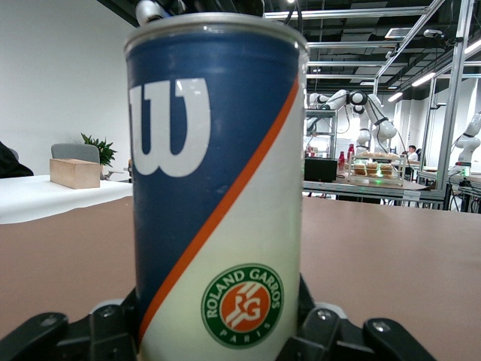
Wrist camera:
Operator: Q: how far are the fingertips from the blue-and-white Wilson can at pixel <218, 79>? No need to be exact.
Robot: About 12 cm.
